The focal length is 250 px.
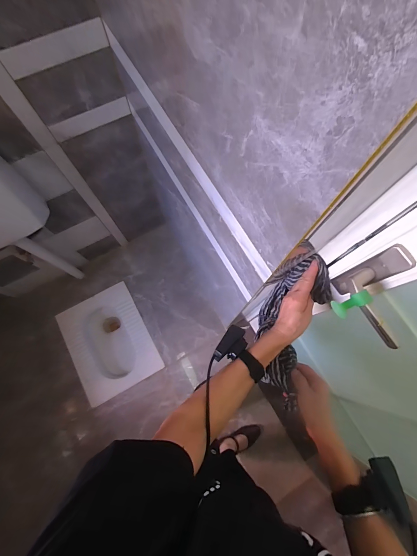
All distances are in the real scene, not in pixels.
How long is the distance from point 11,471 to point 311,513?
1373 millimetres

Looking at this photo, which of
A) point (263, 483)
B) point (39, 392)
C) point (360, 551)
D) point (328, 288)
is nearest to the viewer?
point (360, 551)

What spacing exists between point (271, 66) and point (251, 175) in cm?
12.7

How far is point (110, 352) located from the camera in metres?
1.45

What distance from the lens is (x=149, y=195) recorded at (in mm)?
1170

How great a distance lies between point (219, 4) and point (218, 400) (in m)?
0.46

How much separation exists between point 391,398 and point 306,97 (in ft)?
2.58

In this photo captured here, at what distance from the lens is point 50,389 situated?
131.7 cm

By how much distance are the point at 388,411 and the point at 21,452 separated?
1.58 m

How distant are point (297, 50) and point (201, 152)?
0.893 ft

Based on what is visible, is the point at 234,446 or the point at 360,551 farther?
the point at 234,446

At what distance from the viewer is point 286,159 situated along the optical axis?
9.67 inches

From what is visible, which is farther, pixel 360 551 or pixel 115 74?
pixel 115 74

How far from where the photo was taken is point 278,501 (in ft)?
3.72

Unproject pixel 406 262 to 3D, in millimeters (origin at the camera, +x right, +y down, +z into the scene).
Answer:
(252, -20, 321)

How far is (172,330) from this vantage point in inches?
55.47

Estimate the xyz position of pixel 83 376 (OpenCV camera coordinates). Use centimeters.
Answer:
(-68.0, 53.7, 137.3)

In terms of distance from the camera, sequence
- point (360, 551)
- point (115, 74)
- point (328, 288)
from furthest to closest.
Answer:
1. point (115, 74)
2. point (328, 288)
3. point (360, 551)

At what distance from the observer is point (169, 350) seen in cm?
138.8

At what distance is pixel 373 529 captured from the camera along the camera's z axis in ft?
1.07

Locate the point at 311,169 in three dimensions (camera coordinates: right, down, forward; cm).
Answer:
(9.0, -9.5, 22.1)

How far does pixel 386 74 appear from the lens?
0.14 m

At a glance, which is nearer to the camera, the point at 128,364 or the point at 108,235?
the point at 108,235
